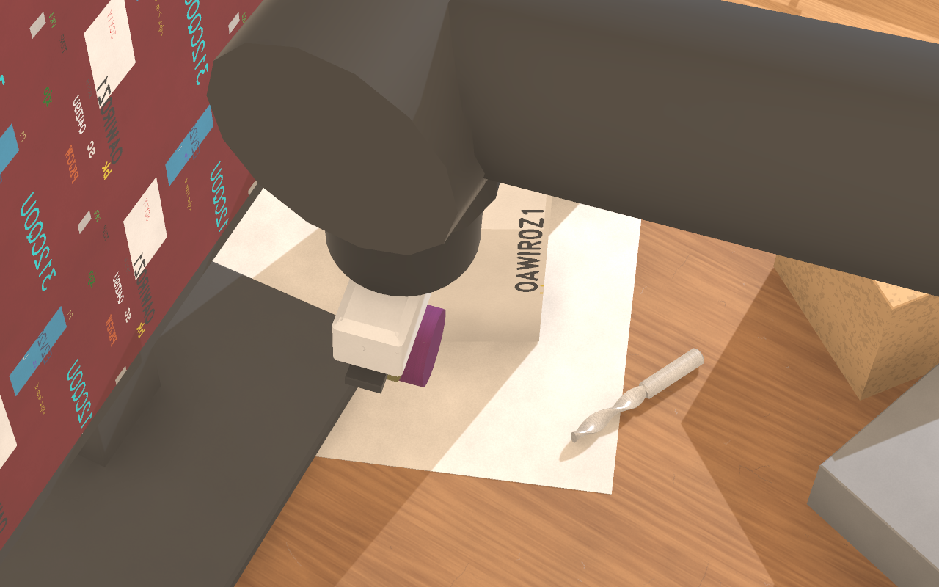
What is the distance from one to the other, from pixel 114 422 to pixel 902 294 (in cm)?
40.3

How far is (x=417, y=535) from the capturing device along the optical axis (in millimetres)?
1033

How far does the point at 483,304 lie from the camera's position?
3.501 feet

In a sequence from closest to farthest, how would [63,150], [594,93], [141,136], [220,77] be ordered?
[594,93], [220,77], [63,150], [141,136]

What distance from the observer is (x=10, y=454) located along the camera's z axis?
2.958ft

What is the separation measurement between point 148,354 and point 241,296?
83mm

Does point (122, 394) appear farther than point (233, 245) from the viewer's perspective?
No

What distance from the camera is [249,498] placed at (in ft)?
3.384

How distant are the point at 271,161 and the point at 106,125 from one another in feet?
0.491

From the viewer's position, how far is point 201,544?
101.6 centimetres

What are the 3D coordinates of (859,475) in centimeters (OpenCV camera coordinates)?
(19.5, 9.1, 100.9)

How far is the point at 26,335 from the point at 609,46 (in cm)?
32.8

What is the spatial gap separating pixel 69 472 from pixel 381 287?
0.954 ft

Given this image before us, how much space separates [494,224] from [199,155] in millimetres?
151

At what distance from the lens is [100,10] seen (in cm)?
81.4

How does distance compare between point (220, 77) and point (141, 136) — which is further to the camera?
point (141, 136)

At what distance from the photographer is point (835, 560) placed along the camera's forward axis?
1.030 meters

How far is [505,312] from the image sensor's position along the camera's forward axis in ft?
3.523

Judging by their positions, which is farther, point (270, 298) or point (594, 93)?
point (270, 298)

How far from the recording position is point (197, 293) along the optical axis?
3.610 ft

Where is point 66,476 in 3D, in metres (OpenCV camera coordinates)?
(-0.207, 0.094, 1.036)

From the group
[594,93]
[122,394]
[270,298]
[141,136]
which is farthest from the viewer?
[270,298]

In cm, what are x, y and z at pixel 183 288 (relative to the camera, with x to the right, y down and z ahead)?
(-14.4, -0.2, 101.7)
